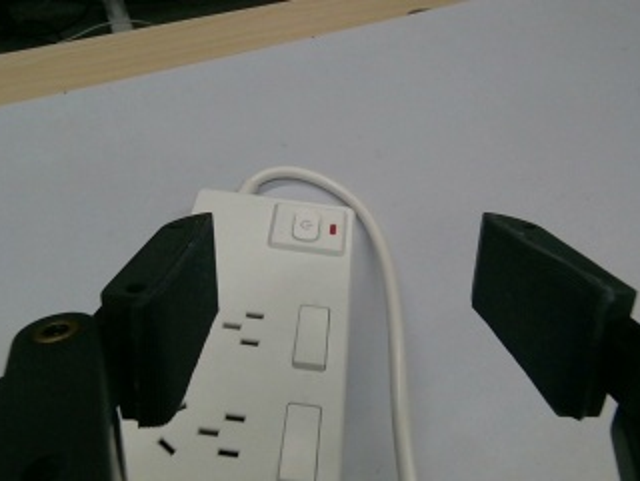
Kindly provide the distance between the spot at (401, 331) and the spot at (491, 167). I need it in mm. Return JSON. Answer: {"value_mm": 156}
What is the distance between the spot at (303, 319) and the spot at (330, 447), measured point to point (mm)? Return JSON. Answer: {"value_mm": 54}
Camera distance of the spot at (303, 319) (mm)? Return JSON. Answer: {"value_mm": 195}
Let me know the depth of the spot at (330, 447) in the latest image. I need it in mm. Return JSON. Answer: {"value_mm": 166}
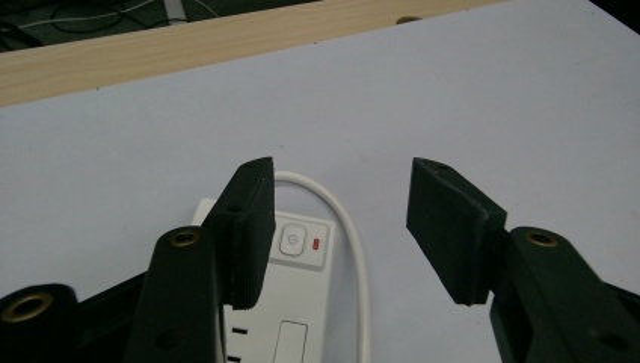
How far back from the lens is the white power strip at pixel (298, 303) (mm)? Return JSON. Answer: {"value_mm": 174}
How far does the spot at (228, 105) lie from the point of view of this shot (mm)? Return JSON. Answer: {"value_mm": 273}
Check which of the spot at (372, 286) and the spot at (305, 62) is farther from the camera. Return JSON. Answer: {"value": "spot at (305, 62)"}
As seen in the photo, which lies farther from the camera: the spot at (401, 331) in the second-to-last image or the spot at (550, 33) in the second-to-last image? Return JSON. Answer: {"value": "spot at (550, 33) in the second-to-last image"}
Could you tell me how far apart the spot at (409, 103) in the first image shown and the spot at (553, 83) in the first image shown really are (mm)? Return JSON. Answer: {"value_mm": 131}
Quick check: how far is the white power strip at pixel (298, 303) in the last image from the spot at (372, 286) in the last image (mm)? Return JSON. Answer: {"value_mm": 55}
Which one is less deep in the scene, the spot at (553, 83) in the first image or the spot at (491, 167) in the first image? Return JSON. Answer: {"value": "spot at (491, 167) in the first image"}
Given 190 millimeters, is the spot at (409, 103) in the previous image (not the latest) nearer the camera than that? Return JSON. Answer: {"value": false}
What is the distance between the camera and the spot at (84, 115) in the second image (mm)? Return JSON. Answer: {"value_mm": 254}
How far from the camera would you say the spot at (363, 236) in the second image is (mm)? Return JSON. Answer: {"value_mm": 223}
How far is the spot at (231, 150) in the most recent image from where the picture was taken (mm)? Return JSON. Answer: {"value_mm": 250}
